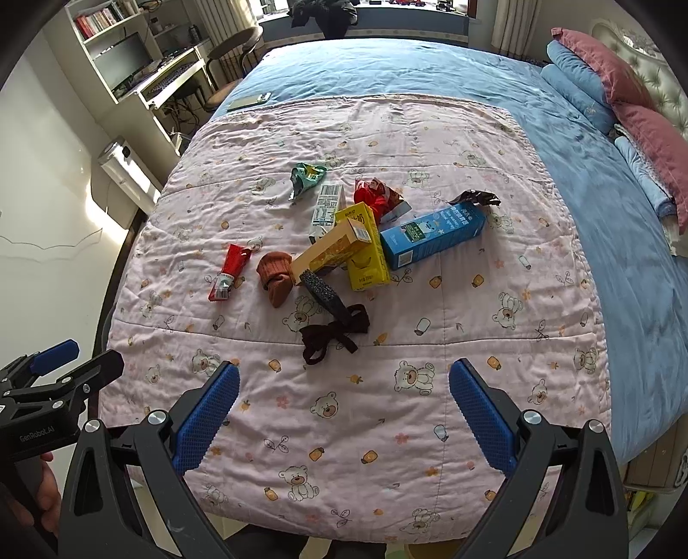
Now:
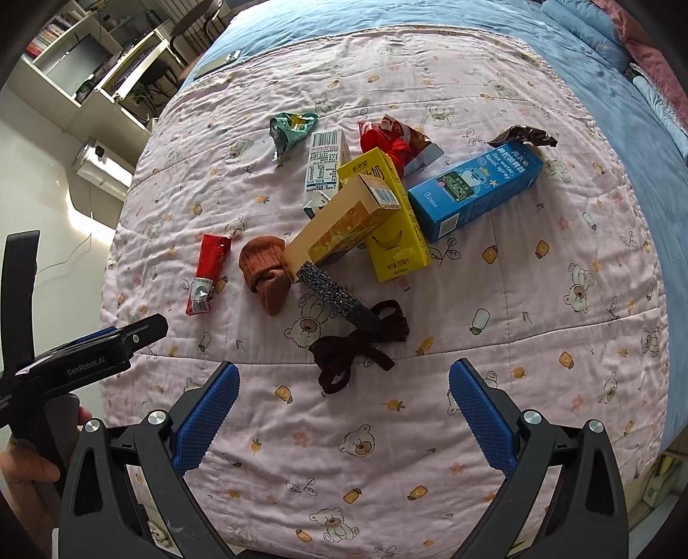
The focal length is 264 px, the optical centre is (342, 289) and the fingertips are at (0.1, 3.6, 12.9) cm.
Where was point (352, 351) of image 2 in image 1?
[329, 336]
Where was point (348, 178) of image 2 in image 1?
[341, 220]
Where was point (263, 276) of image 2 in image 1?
[274, 278]
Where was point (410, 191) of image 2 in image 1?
[381, 233]
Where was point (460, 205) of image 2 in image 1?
[413, 245]
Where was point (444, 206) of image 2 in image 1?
[402, 244]
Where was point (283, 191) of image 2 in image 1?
[294, 223]
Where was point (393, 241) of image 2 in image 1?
[364, 264]
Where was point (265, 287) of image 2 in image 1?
[275, 285]
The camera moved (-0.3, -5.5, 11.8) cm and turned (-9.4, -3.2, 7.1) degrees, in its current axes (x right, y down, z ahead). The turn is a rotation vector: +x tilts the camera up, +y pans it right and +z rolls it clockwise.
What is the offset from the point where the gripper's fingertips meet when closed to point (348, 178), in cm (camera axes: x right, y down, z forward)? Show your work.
In image 1: (341, 220)
Lens distortion: small
With the camera's turn undone = (341, 220) rotated by (9.4, 3.2, -7.1) degrees = (344, 171)
Parallax in y = 171 - 178 = -7 px, too small to triangulate
Depth: about 24.0 cm
Right of the camera: about 0.6 cm
Down from the camera: about -10.7 cm
From the fingertips = (right, down, depth) - fingertips = (0.6, -10.7, 24.0) - (0.1, 3.6, 12.9) = (0.5, -14.3, 11.1) cm
Between the fingers? no
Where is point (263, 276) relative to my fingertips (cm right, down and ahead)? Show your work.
In image 1: (274, 278)
Lens distortion: small
With the camera's turn undone = (274, 278) rotated by (9.4, 3.2, -7.1) degrees = (285, 242)
Parallax in y = 242 - 276 = -34 px
Pixels from centre = 242 - 289 = -47 px
Depth = (focal length * move down - pixels from centre * move ahead) / parallax = (264 * (-5.5) - (-47) * 11.8) / (-34) = (-1452 - (-554.6)) / (-34) = -897.4 / (-34) = 26.4 cm
Right of the camera = (x - centre x) * depth / focal length = (263 - 342) * 26.4 / 264 = -7.9 cm
Down from the camera = (y - centre y) * depth / focal length = (276 - 289) * 26.4 / 264 = -1.3 cm
From the fingertips = (right, down, depth) - fingertips = (-7.9, -1.3, 26.4) - (0.1, 3.6, 12.9) = (-8.0, -4.9, 13.5) cm
Between the fingers? no
